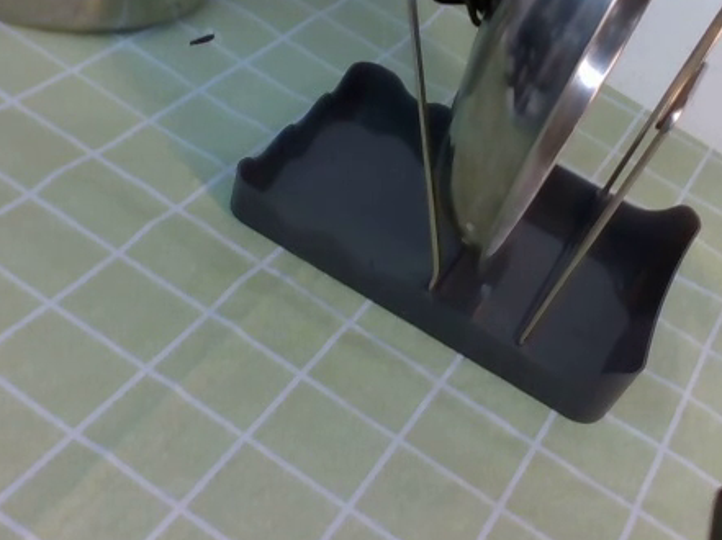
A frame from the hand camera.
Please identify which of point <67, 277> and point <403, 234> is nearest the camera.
point <67, 277>
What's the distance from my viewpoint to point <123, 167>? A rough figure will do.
0.47 metres
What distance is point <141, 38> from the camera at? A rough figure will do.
0.54 metres
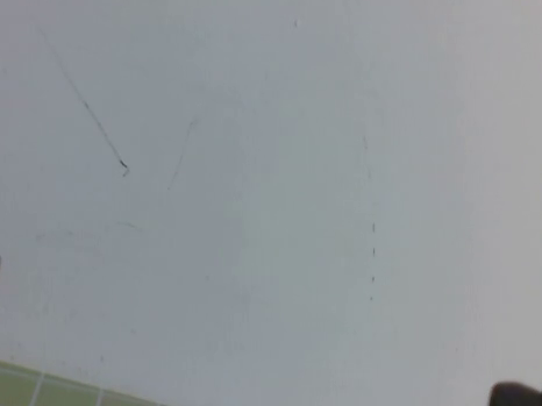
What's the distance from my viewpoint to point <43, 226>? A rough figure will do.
0.55 metres
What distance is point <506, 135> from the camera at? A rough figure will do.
0.56 metres
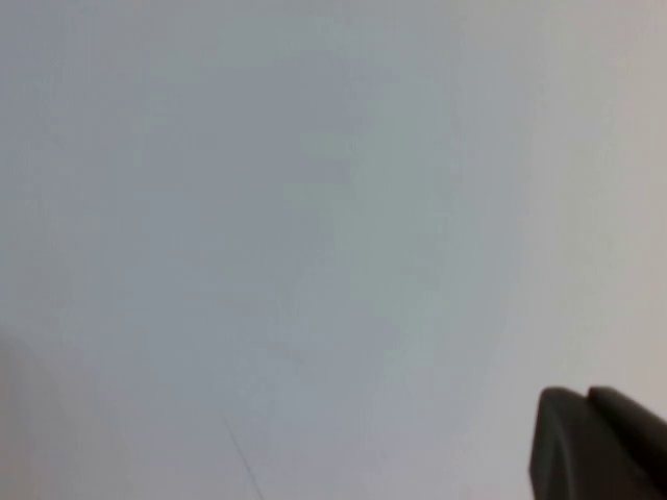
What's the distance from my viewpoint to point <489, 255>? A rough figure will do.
0.49 metres
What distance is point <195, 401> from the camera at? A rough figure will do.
0.51 metres
